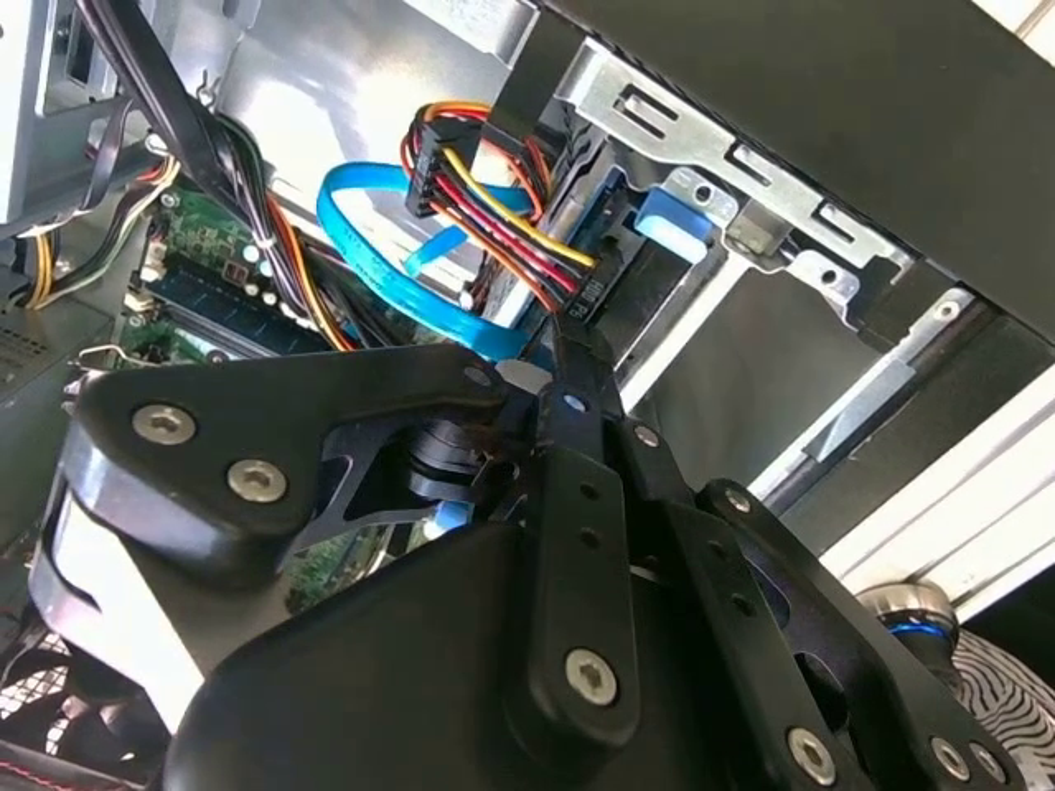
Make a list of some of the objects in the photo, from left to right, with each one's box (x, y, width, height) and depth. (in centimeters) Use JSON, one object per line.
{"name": "black cable bundle", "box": [53, 186, 100, 106], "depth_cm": 31.2}
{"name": "black cable bundle", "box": [76, 0, 323, 349], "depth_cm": 21.4}
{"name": "metal drive bracket", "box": [560, 40, 353, 229], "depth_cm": 12.3}
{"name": "blue plastic latch", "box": [635, 188, 79, 76], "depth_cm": 14.3}
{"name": "metal drive bracket", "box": [785, 250, 75, 73], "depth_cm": 14.8}

